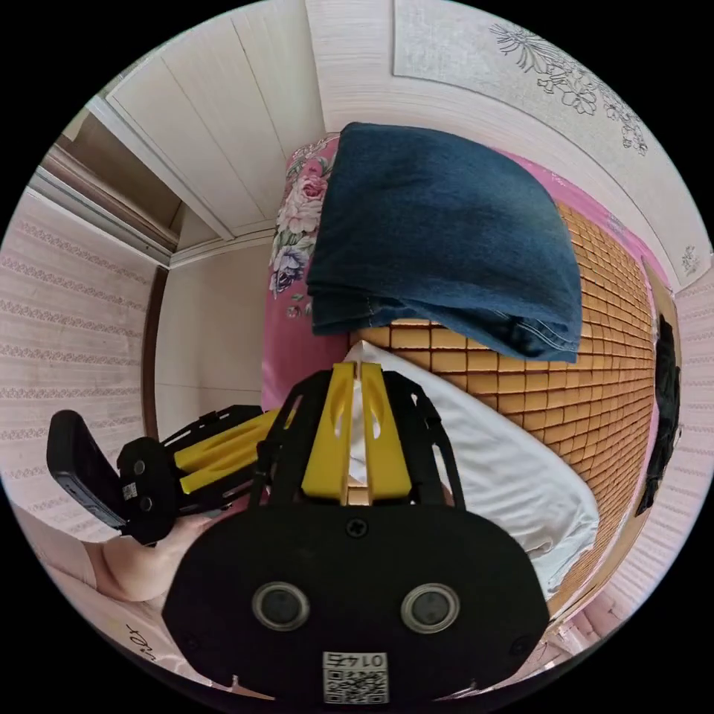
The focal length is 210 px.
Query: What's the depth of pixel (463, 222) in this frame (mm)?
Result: 170 millimeters
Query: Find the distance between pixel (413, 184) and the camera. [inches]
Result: 7 inches
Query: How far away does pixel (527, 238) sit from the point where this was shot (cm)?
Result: 16 centimeters
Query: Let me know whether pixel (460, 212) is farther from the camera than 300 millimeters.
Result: No
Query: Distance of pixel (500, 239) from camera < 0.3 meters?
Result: Yes
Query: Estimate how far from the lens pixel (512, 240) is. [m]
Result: 0.16 meters
